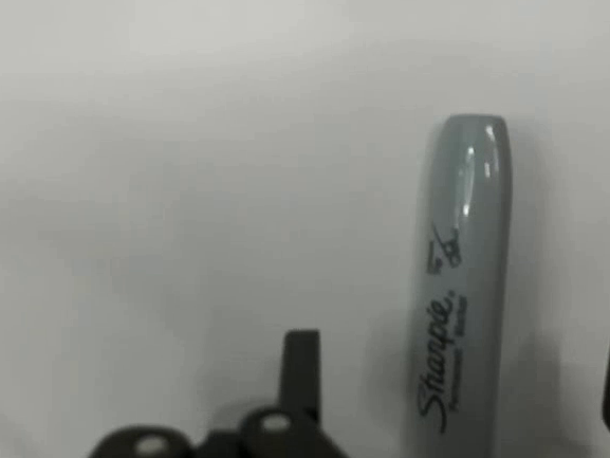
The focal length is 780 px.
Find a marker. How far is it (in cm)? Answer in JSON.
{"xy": [458, 316], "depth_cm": 17.2}
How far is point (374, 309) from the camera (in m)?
0.189
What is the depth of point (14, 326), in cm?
18.3
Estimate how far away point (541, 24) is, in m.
0.177
